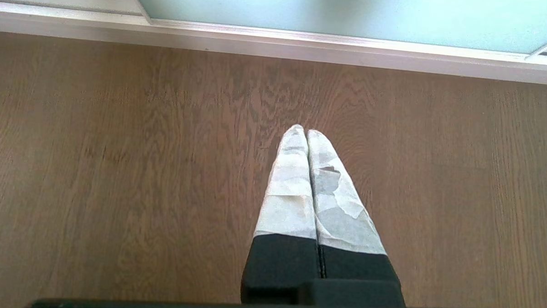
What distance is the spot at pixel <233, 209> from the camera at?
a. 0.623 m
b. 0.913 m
a.

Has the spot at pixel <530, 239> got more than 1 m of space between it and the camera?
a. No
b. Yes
a.

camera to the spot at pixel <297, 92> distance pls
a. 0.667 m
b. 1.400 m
a.

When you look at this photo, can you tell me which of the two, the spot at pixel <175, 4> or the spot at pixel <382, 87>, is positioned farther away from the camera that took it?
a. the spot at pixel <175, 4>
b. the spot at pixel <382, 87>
b.

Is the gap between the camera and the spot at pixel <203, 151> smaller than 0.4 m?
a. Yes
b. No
b.

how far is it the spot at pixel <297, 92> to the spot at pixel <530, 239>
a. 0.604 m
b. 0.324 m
a.

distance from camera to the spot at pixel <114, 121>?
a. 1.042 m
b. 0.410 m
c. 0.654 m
c.

